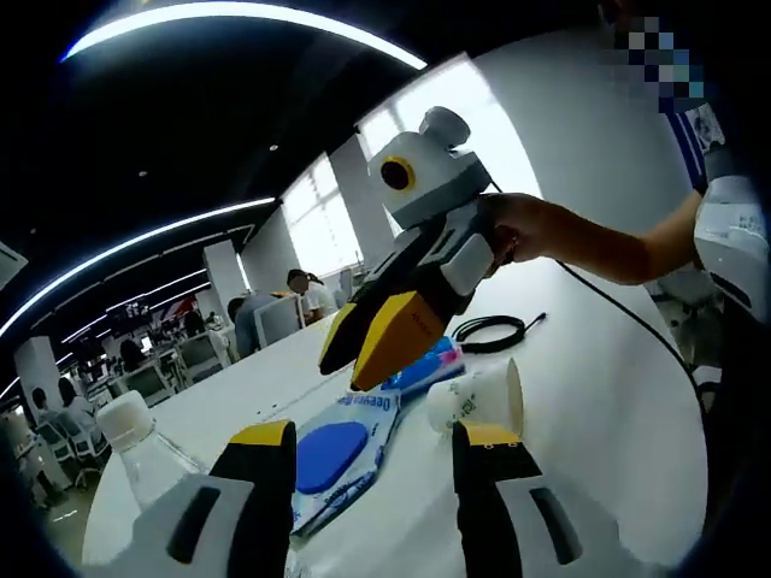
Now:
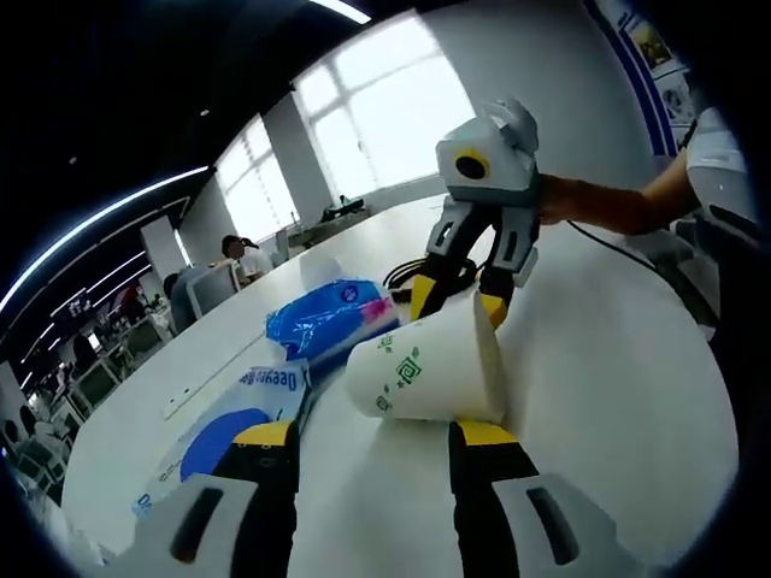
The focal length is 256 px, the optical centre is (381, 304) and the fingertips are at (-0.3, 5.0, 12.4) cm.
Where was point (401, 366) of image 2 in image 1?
[464, 404]
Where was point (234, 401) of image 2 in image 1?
[335, 415]
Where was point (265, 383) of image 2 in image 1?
[363, 404]
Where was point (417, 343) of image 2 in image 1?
[474, 390]
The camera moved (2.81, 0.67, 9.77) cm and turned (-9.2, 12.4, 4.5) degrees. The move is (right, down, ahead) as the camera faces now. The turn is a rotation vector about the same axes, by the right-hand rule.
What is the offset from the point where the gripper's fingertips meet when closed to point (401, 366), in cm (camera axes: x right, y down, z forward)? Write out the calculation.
Same point in image 1: (464, 404)
Lens distortion: too large to triangulate
Depth by eye ≈ 13.4 cm
Right of the camera = (x - centre x) × depth / focal length = (401 - 381) × 13.4 / 256 = 1.0 cm
Down from the camera = (y - centre y) × depth / focal length = (366 - 304) × 13.4 / 256 = 3.2 cm
From the fingertips = (right, down, depth) - fingertips = (1.0, 3.2, 13.4) - (-0.3, 5.0, 12.4) = (1.3, -1.8, 1.0) cm
Between the fingers? maybe
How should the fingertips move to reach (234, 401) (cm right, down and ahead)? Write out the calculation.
Same point in image 1: (335, 415)
Lens distortion: too large to triangulate
Depth by eye ≈ 21.1 cm
Right of the camera ≈ -14.7 cm
Down from the camera ≈ 9.7 cm
From the fingertips = (right, down, depth) - fingertips = (-14.7, 9.7, 21.1) - (-0.3, 5.0, 12.4) = (-14.4, 4.7, 8.7) cm
Between the fingers? no
